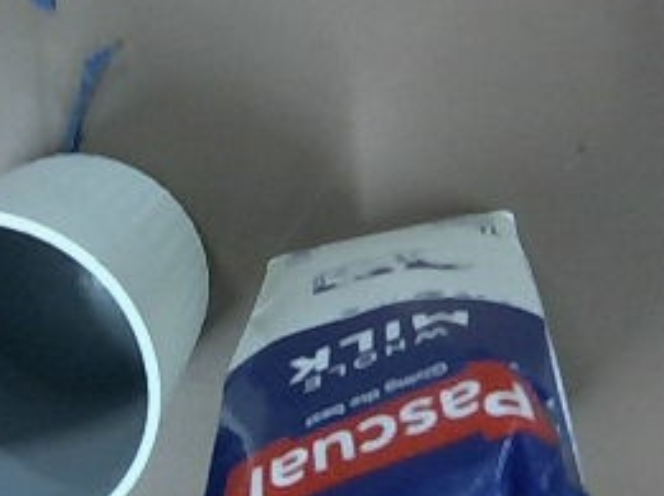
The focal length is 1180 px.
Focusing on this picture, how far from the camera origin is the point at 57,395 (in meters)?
0.356

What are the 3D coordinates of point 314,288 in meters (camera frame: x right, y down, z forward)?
(-0.004, 0.010, 0.285)

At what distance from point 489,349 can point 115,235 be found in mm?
110

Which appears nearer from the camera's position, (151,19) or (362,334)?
(362,334)

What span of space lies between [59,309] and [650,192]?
180 mm

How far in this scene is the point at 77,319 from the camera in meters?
0.362

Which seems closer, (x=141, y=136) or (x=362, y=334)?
(x=362, y=334)

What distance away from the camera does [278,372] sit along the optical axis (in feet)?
0.767

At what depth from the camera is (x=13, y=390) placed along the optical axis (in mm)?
348

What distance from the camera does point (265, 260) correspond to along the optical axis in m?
0.356

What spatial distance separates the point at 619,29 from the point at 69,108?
160mm

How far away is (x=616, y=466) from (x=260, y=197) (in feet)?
0.452

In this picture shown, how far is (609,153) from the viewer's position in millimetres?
342

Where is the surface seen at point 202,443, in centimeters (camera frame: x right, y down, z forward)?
(-4.1, 6.2, 37.2)

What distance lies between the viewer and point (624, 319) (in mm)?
354

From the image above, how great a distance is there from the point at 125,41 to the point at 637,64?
146 millimetres

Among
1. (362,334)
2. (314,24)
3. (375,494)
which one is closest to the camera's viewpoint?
(375,494)

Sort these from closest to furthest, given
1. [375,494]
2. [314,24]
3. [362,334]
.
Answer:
[375,494]
[362,334]
[314,24]

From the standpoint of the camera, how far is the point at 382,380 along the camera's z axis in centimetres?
21.3

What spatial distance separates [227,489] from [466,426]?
0.149ft

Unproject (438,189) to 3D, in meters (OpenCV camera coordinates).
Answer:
(0.031, -0.017, 0.347)

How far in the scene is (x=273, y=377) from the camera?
0.234 metres
